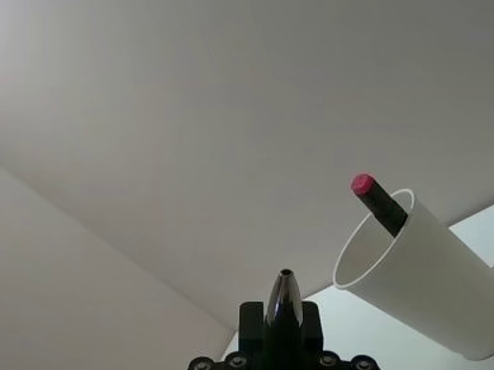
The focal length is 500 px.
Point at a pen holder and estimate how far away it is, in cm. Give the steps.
Location: (423, 276)
Edges: (360, 225), (492, 354)
Size in the image = sqrt((492 - 360)**2 + (354 - 225)**2) = 185 px
Actual size ~ 13.0 cm
Distance = focal length * actual size / size in the image = 500 * 13.0 / 185 = 35.1 cm
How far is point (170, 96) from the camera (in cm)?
60.0
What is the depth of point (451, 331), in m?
0.338
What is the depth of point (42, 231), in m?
1.036
